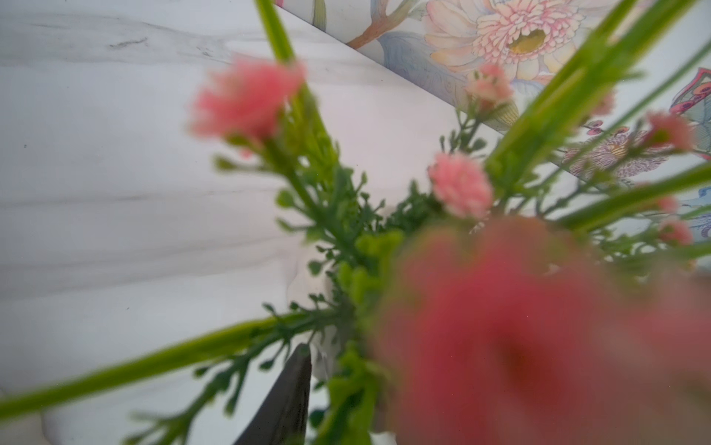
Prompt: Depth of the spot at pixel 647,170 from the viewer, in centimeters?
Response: About 26.3 centimeters

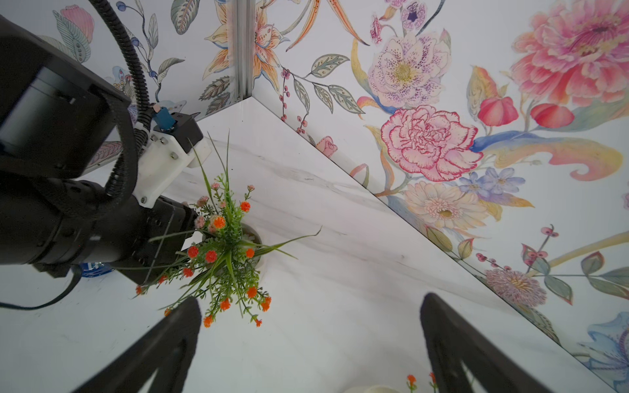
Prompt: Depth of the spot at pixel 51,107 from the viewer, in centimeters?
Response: About 9.5 centimeters

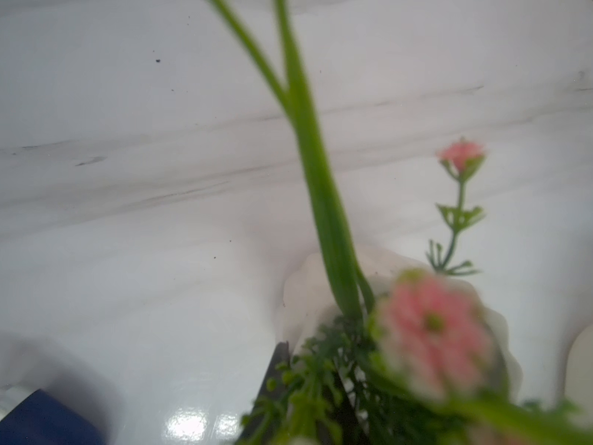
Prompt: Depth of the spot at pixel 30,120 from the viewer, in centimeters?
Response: About 15.4 centimeters

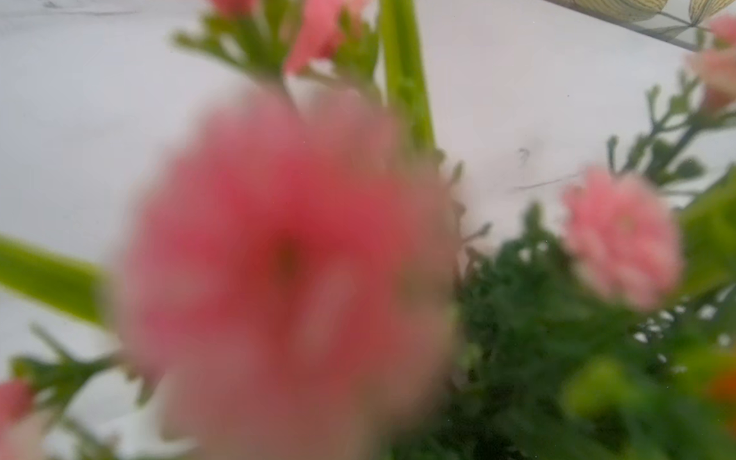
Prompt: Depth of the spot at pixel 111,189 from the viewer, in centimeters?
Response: About 15.1 centimeters

